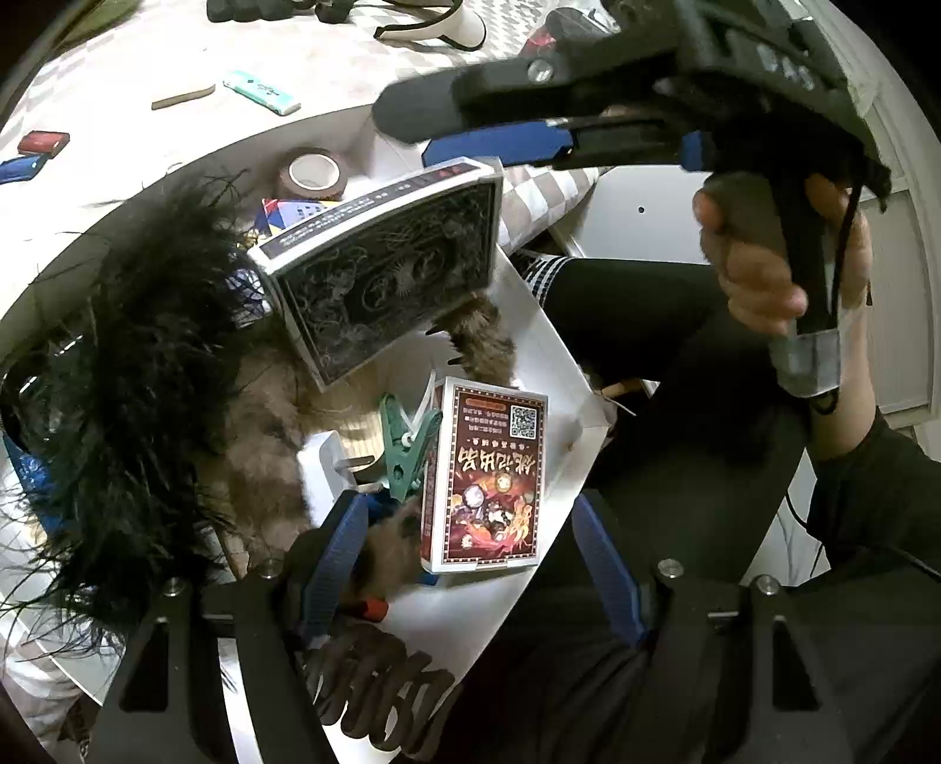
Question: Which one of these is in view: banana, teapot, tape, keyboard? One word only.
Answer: tape

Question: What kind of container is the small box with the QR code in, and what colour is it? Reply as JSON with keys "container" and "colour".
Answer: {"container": "bin", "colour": "white"}

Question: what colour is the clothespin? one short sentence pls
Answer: The clothespin is green.

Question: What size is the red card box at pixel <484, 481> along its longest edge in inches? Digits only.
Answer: 3.4

